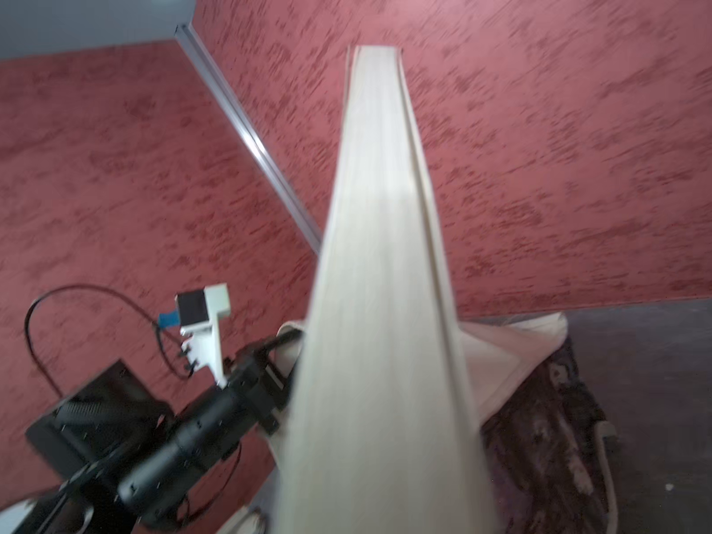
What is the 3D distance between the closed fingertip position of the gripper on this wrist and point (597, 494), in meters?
0.38

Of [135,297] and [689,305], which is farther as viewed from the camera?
[135,297]

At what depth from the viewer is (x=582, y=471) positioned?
0.914ft

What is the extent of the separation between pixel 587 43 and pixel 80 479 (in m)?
0.68

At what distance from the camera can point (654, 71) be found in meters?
0.36

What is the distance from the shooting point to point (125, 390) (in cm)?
25.9

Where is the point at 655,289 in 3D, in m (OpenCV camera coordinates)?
(0.497, 0.034, 0.489)

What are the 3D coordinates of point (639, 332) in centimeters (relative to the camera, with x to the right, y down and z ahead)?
(43.4, 9.3, 45.2)

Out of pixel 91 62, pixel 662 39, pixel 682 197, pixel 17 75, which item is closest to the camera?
pixel 662 39

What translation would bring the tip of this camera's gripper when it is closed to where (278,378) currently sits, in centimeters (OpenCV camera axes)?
(-8.1, 5.7, 21.3)

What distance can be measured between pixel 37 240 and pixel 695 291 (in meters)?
1.12

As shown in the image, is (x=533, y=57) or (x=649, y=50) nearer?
(x=649, y=50)

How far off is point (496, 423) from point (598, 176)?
399 millimetres

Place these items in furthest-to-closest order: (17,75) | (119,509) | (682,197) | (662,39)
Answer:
(17,75)
(682,197)
(662,39)
(119,509)

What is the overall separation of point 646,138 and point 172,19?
98.4 cm

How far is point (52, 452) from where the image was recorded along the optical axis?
0.23 m

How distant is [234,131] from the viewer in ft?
2.76

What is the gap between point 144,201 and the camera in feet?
2.22

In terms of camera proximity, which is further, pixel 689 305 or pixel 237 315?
pixel 237 315

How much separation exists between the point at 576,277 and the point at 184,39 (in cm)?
105.2

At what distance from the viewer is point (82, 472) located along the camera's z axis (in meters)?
0.23

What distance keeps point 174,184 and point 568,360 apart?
836 millimetres

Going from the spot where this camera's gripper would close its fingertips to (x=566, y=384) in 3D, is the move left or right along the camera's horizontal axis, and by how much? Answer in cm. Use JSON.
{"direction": "right", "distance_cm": 26.1}

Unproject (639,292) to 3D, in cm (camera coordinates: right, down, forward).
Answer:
(48.5, 4.0, 50.4)

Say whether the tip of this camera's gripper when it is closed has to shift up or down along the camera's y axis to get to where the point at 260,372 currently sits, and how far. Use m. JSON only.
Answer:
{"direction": "down", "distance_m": 0.043}

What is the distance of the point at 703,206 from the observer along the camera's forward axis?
15.76 inches

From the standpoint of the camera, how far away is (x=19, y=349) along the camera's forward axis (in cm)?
52.0
